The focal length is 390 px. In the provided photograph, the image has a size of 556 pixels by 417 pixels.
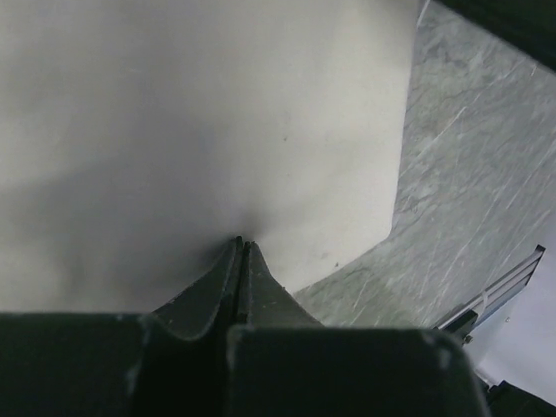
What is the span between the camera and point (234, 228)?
14.8 centimetres

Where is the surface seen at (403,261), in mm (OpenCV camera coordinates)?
(96, 41, 304)

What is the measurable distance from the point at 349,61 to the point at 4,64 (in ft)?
0.354

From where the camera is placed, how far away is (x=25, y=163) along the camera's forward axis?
0.098 m

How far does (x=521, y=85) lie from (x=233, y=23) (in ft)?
0.841

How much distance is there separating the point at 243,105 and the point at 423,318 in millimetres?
352

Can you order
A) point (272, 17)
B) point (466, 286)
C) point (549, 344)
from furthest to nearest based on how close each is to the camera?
1. point (549, 344)
2. point (466, 286)
3. point (272, 17)

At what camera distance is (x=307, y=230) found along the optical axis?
0.170m

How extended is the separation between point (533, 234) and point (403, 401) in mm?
590

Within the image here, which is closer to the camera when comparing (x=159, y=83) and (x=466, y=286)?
(x=159, y=83)

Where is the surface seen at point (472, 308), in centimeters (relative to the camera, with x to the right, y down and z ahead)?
(24.8, 12.8, 51.0)

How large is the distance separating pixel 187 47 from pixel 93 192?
0.163 ft

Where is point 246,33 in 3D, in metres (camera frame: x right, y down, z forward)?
(-0.010, -0.053, 0.118)

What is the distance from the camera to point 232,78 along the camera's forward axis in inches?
4.75

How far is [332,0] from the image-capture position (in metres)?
0.129

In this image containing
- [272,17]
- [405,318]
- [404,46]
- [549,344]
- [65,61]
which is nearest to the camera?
[65,61]

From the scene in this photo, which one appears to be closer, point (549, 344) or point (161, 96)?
point (161, 96)

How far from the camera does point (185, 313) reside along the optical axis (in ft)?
0.263

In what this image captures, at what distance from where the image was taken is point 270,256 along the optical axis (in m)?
0.161

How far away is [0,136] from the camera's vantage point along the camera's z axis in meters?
0.092

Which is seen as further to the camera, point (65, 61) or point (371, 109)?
point (371, 109)

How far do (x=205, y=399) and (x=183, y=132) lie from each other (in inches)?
3.18

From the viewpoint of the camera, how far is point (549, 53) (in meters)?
0.088
